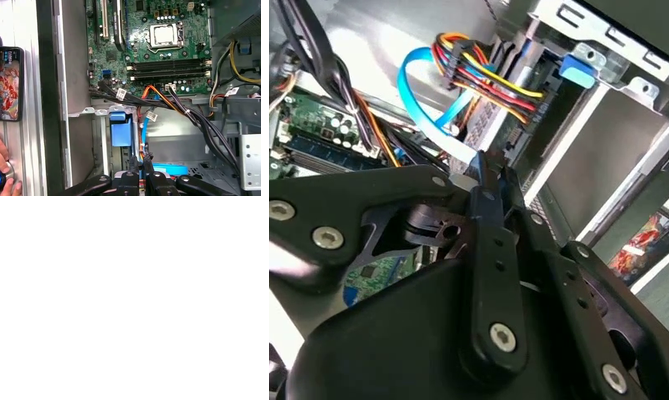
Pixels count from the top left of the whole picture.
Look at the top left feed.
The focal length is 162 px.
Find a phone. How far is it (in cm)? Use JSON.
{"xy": [10, 83], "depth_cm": 35.5}
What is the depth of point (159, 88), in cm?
29.4
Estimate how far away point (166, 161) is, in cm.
34.0
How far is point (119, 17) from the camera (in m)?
0.258
